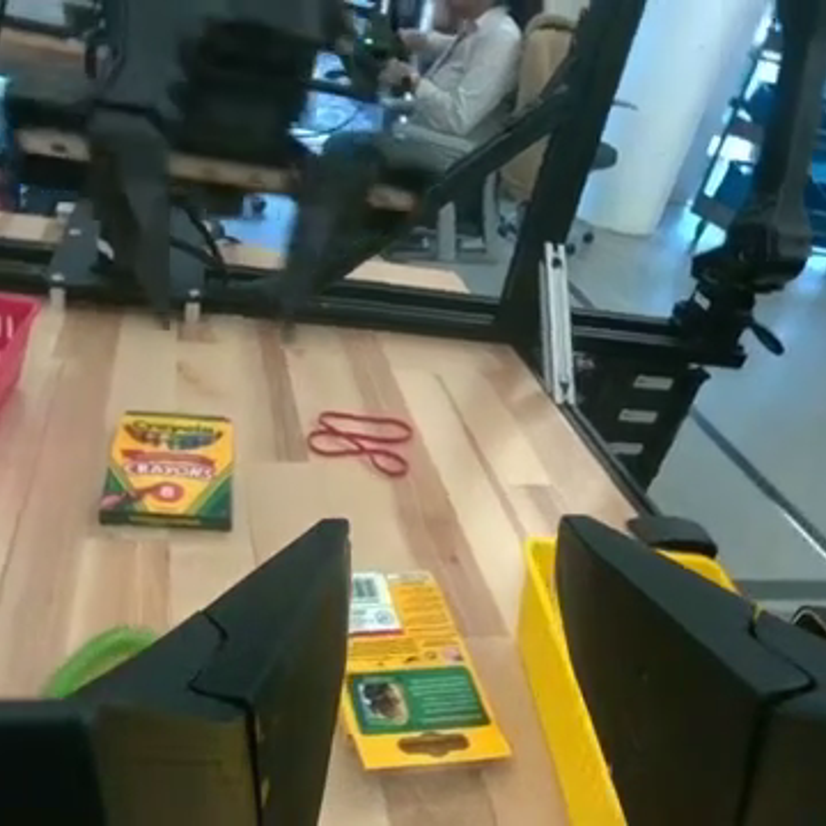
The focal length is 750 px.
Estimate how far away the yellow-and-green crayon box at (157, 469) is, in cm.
42.9
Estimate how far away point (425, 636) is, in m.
0.370
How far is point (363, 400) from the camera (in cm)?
58.2
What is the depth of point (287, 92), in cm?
31.5
